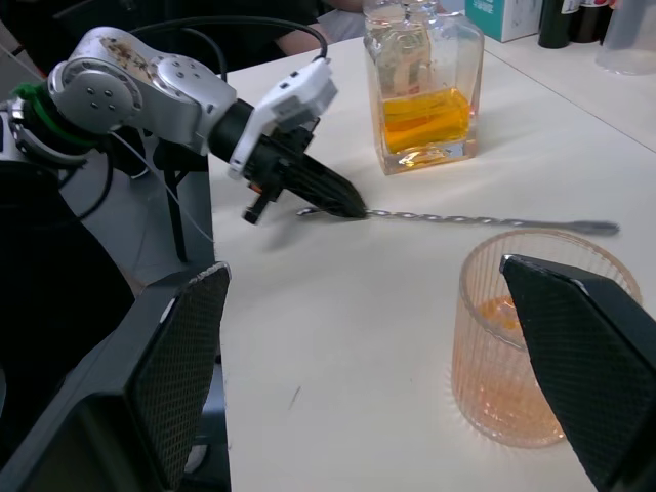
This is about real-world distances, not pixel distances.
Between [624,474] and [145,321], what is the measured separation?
8.1 cm

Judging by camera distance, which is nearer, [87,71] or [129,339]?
[129,339]

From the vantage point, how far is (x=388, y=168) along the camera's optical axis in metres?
0.38

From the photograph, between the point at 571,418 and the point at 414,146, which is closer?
the point at 571,418

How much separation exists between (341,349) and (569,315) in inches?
7.78

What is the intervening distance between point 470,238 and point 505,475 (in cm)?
16.5

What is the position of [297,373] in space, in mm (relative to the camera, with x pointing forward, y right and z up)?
(253, -19, -83)

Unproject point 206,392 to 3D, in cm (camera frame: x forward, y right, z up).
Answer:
(8.2, -2.5, -3.1)

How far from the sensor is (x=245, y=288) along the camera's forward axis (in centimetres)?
30.9

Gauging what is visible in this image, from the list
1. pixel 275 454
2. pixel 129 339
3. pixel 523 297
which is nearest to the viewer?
pixel 129 339

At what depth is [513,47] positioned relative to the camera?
53.3cm

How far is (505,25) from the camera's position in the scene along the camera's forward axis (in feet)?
1.74

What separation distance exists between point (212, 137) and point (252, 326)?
0.478 ft

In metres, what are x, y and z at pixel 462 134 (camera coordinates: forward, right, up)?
(0.362, 0.120, 0.095)

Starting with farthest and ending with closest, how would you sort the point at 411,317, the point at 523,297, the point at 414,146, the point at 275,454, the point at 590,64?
the point at 590,64 → the point at 414,146 → the point at 411,317 → the point at 275,454 → the point at 523,297

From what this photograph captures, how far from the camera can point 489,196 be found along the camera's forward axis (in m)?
0.34

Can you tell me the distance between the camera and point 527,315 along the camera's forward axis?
3.66 inches

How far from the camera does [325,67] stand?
0.27 m

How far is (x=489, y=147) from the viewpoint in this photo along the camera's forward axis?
390 mm

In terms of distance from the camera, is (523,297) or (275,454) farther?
(275,454)

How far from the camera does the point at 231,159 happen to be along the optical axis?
0.30m

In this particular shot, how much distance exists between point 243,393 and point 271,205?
0.589 ft

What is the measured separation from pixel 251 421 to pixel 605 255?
8.00 inches
